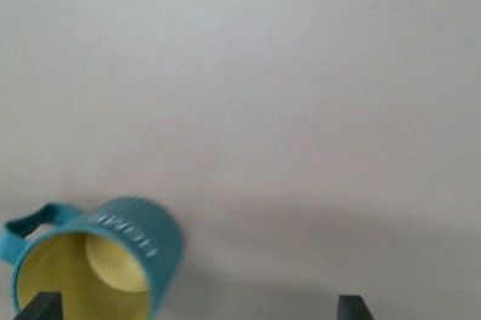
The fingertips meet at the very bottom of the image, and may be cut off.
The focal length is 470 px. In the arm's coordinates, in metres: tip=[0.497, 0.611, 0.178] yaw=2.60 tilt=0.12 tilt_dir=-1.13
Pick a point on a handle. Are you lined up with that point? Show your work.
Handle: pixel (54, 214)
Spot straight below the gripper: (244, 203)
Error right in the image ≈ -0.143 m
Error up in the image ≈ -0.008 m
Image right, in the arm's axes = (cos(yaw), sin(yaw)) = (cos(2.60), sin(2.60)) = (-0.857, 0.516)
Image up, in the arm's axes = (-sin(yaw), cos(yaw)) = (-0.516, -0.857)
Move = error right · image right + error up · image up = -0.143 · (-0.857, 0.516) + (-0.008) · (-0.516, -0.857) = (0.127, -0.067) m
New position = tip + move = (0.497, 0.611) + (0.127, -0.067) = (0.624, 0.544) m
Length of the move = √(0.127² + (-0.067)²) = 0.144 m
Lined up (within 0.02 m)? 0.144 ≥ 0.02, so no
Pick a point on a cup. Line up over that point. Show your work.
Cup: pixel (110, 259)
Spot straight below the gripper: (244, 203)
Error right in the image ≈ -0.096 m
Error up in the image ≈ -0.037 m
Image right, in the arm's axes = (cos(yaw), sin(yaw)) = (cos(2.60), sin(2.60)) = (-0.857, 0.516)
Image up, in the arm's axes = (-sin(yaw), cos(yaw)) = (-0.516, -0.857)
Move = error right · image right + error up · image up = -0.096 · (-0.857, 0.516) + (-0.037) · (-0.516, -0.857) = (0.101, -0.018) m
New position = tip + move = (0.497, 0.611) + (0.101, -0.018) = (0.598, 0.593) m
Length of the move = √(0.101² + (-0.018)²) = 0.103 m
Lined up to begin with (within 0.02 m)? 0.103 ≥ 0.02, so no
